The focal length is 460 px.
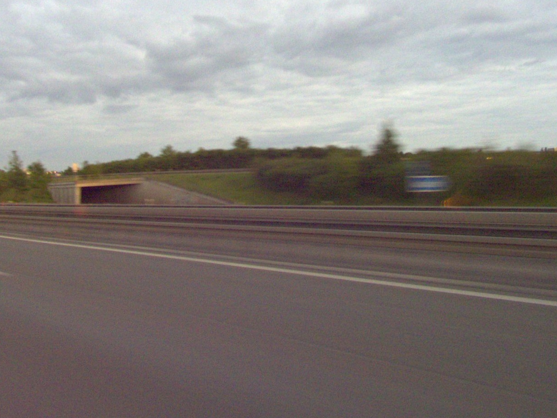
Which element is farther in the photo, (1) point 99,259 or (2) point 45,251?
(2) point 45,251

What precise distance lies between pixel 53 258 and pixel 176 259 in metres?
3.32

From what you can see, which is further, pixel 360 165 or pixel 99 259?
pixel 360 165

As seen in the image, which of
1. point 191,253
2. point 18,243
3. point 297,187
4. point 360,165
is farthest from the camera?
point 297,187

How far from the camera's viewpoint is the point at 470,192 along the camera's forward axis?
150ft

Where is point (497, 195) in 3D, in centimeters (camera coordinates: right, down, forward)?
(2016, -126, 4567)

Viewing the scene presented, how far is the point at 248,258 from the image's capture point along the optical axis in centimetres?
1126

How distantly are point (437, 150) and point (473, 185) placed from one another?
6984mm

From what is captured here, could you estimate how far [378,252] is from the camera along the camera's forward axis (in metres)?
11.8

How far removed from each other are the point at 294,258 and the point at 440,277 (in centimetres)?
338

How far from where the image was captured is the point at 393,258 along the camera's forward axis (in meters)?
10.9

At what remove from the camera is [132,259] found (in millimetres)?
11096

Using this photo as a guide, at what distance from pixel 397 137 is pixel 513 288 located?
2012 inches

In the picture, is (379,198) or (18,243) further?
(379,198)

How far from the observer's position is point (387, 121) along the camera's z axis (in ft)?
190

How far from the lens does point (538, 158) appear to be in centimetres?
4496

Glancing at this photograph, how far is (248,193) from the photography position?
68.7 meters

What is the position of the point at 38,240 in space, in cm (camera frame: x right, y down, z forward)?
(-919, 119, 1653)

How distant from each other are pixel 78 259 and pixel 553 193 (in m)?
41.8

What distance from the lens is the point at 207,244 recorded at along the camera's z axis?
1403 cm

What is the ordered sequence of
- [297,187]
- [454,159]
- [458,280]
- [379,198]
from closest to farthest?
[458,280] < [454,159] < [379,198] < [297,187]

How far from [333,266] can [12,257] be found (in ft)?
27.3

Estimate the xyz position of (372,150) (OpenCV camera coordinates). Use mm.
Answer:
(11323, -7032, 57837)
